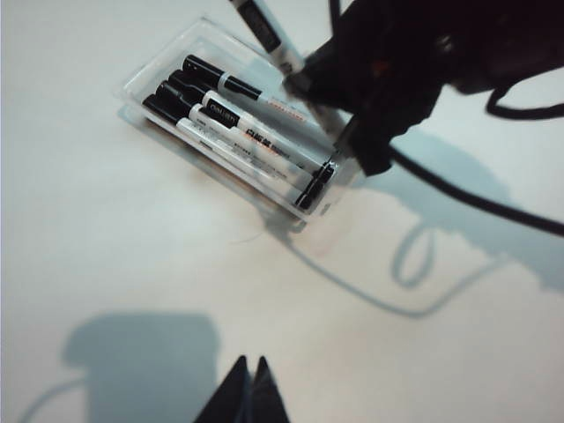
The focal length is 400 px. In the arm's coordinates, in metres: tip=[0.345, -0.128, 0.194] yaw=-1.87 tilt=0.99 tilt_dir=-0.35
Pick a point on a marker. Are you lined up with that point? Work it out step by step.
Marker: at (196, 68)
Going straight down, the gripper lands at: (250, 403)
Offset right in the image ≈ -0.053 m
Offset up in the image ≈ 0.218 m
Image right, in the arm's axes = (cos(yaw), sin(yaw)) = (cos(-1.87), sin(-1.87)) = (-0.295, -0.956)
Image up, in the arm's axes = (-sin(yaw), cos(yaw)) = (0.956, -0.295)
Move = offset right × image right + offset up × image up = -0.053 × (-0.295, -0.956) + 0.218 × (0.956, -0.295) = (0.224, -0.014) m
New position = tip + move = (0.345, -0.128) + (0.224, -0.014) = (0.569, -0.142) m
Length of the move = √(0.224² + (-0.014)²) = 0.224 m
Lined up (within 0.02 m)? 0.224 ≥ 0.02, so no
